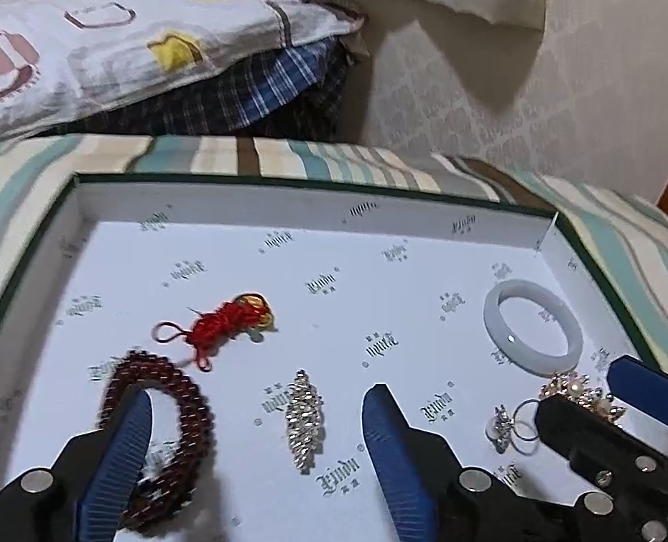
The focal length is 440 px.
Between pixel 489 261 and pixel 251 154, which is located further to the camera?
pixel 251 154

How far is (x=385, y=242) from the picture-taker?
0.28 meters

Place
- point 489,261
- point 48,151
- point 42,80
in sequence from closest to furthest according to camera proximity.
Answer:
point 489,261 → point 48,151 → point 42,80

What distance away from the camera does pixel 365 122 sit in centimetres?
100.4

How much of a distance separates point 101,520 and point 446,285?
9.01 inches

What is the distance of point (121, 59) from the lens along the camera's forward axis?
51.5 centimetres

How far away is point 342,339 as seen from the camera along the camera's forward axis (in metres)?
0.21

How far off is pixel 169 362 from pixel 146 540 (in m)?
0.07

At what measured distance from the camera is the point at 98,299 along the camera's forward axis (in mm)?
200

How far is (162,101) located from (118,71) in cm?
9.5

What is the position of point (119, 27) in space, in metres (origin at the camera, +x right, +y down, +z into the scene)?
(-0.314, -0.384, 0.551)

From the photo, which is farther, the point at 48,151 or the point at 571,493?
the point at 48,151

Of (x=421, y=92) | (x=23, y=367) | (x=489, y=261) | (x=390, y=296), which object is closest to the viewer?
(x=23, y=367)

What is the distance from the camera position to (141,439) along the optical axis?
91 millimetres

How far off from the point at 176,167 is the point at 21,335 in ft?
0.56

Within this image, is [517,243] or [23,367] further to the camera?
[517,243]

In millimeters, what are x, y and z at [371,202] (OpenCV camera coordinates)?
(24, -42, 269)

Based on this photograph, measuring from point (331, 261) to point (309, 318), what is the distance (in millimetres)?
47

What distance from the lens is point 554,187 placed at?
461 mm

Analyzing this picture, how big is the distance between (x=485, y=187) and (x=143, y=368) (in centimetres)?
30.2

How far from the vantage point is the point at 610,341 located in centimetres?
23.6

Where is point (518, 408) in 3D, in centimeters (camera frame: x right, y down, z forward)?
(9.5, 6.7, 20.2)

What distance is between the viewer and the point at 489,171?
420 mm
